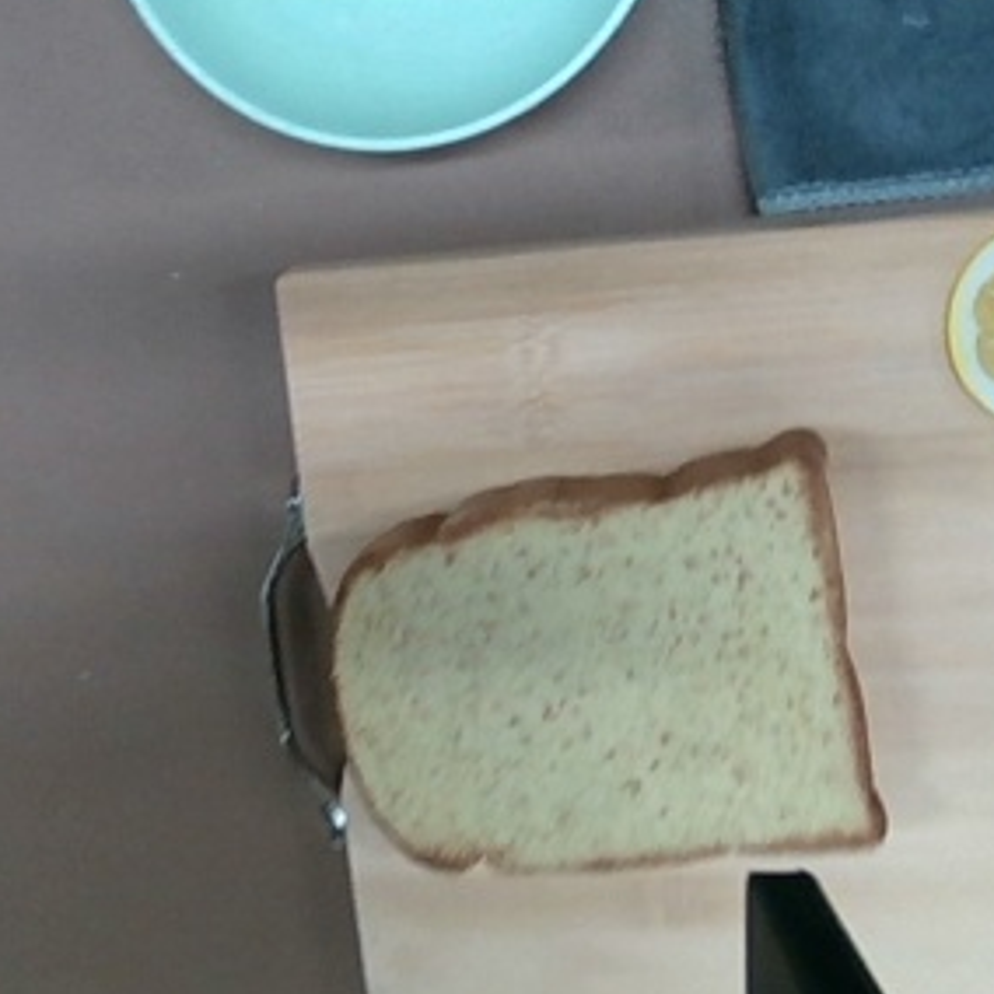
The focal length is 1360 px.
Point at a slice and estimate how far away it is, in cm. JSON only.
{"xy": [607, 652], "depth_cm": 36.7}
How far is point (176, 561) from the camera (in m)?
0.410
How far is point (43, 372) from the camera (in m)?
0.401
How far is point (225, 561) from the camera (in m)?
0.408
